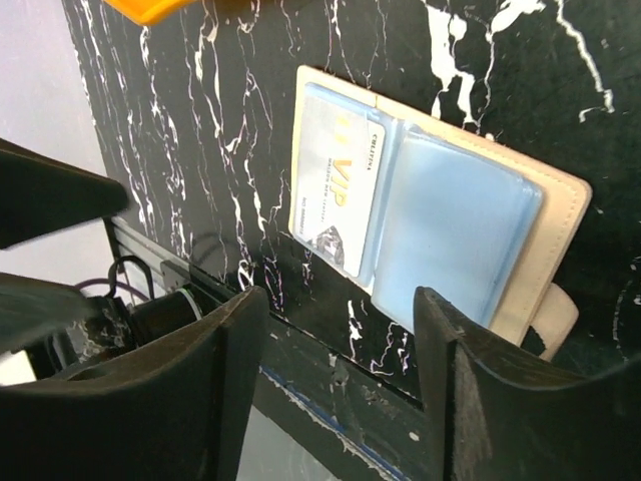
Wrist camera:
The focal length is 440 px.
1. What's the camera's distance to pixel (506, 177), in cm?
Around 15.0 cm.
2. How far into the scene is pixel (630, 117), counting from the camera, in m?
Around 0.122 m.
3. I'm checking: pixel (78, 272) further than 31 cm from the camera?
Yes.
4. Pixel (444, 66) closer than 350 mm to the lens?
Yes.
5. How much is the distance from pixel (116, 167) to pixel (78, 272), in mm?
Around 199 mm.
